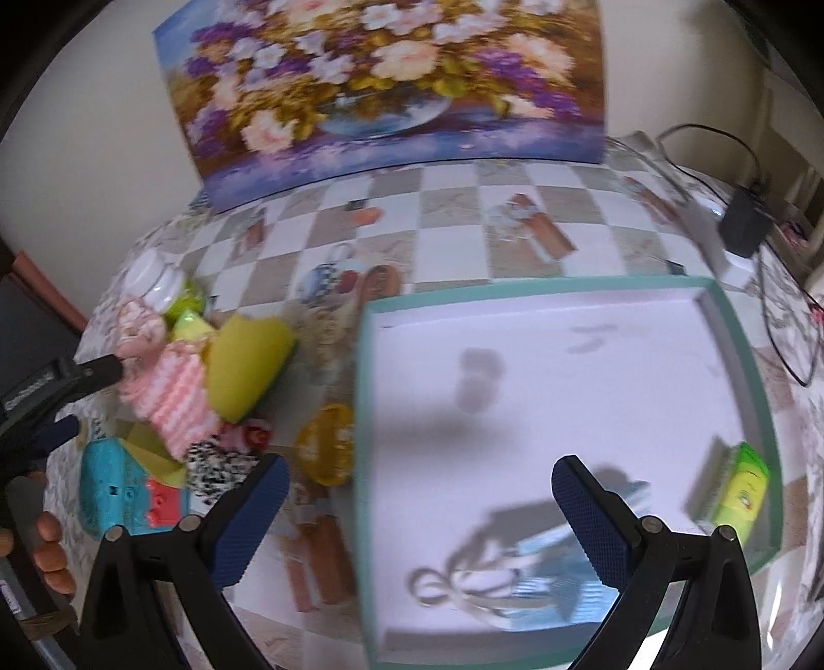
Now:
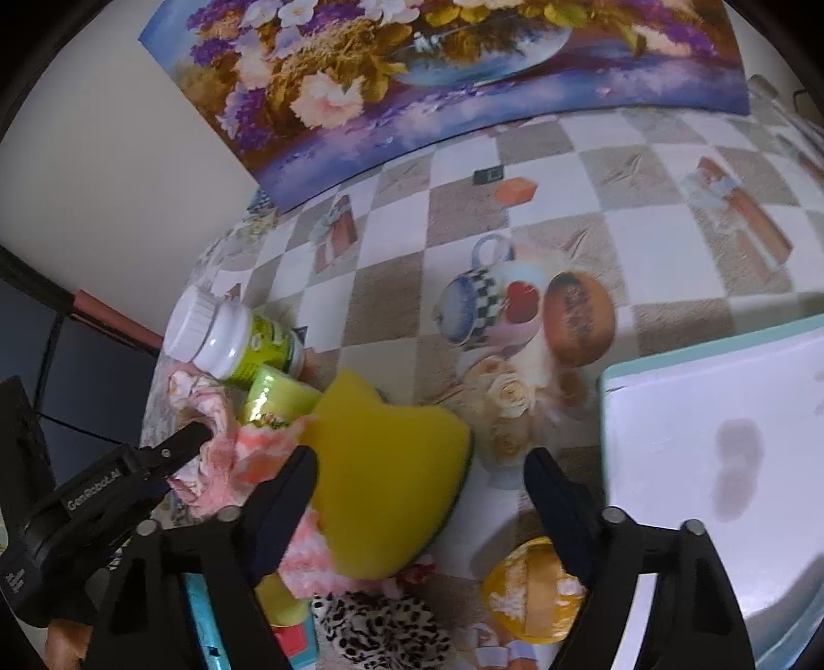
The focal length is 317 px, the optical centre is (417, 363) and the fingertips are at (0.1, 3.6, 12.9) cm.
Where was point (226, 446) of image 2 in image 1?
[156, 352]
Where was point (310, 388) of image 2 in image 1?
[213, 328]
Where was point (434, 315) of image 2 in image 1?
[296, 289]
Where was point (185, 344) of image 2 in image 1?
[141, 284]
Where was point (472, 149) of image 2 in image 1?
[355, 185]
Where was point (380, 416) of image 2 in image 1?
[242, 326]
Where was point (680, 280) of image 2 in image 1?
[454, 269]
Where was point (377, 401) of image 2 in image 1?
[243, 320]
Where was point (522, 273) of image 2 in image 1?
[354, 265]
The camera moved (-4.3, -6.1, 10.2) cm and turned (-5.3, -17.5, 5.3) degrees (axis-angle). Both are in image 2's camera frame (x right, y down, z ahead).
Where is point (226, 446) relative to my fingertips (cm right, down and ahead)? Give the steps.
In image 1: (156, 352)
Lens distortion: too large to triangulate
Estimated depth ≈ 14.7 cm
Right of the camera ≈ -10.5 cm
Down from the camera ≈ 4.6 cm
Offset = (right, down, depth) − fingertips = (-10.5, 4.6, 14.7) − (0.1, 3.6, 12.9) = (-10.6, 1.0, 1.8) cm
If I closed now, would that point be between the fingertips? no
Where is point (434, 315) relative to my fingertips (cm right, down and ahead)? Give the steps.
In image 1: (296, 289)
Lens distortion: too large to triangulate
Estimated depth ≈ 18.9 cm
Right of the camera = (x − centre x) × depth / focal length = (434 − 417) × 18.9 / 317 = 1.0 cm
Down from the camera = (y − centre y) × depth / focal length = (315 − 363) × 18.9 / 317 = -2.9 cm
Offset = (right, down, depth) − fingertips = (1.0, -2.9, 18.9) − (0.1, 3.6, 12.9) = (0.9, -6.5, 6.0) cm
If I closed now, would that point be between the fingertips? no
